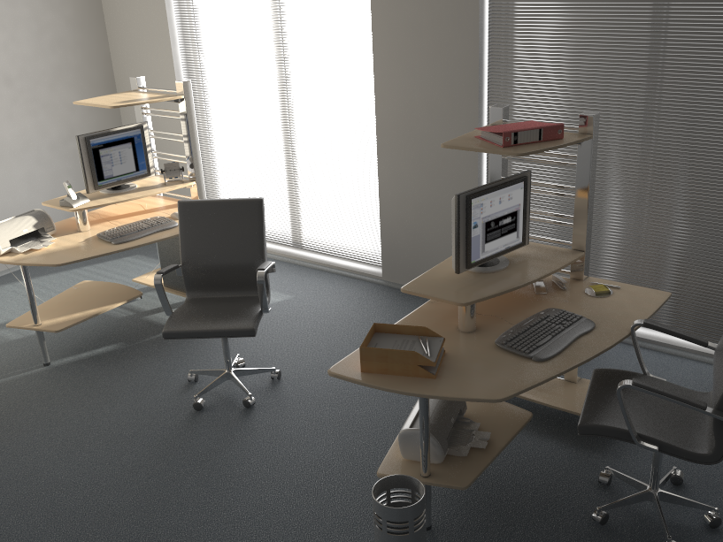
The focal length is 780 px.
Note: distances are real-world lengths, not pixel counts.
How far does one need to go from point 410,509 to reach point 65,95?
5.09 metres

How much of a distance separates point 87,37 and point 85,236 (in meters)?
2.52

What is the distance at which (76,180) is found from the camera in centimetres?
684

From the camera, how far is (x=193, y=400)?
4.46 metres

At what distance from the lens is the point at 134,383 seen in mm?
4675

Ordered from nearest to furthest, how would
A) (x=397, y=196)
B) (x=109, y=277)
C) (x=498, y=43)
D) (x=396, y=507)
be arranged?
(x=396, y=507) → (x=498, y=43) → (x=397, y=196) → (x=109, y=277)

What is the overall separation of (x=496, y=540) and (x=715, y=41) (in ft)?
9.06

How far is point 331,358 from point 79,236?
1.75 meters

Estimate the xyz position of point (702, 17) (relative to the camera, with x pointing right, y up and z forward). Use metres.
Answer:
(1.77, 1.32, 4.04)

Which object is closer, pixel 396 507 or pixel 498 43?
pixel 396 507

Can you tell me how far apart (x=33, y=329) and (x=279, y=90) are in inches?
97.2

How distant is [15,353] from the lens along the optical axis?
5.12 meters

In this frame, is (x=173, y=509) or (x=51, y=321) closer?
(x=173, y=509)

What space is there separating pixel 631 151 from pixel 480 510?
228 cm

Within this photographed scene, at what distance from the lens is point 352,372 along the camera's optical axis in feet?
10.4

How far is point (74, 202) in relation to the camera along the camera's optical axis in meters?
5.01

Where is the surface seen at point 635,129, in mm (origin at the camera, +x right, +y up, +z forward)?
(1562, 806, 4442)

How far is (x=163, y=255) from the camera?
556 cm

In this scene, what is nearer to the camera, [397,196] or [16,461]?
[16,461]

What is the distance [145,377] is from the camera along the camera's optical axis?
4726mm

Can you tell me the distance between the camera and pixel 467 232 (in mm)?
3507

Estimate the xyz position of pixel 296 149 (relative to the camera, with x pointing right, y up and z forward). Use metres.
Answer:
(-0.50, 0.93, 6.03)

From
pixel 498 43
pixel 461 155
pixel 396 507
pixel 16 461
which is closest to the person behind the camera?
pixel 396 507
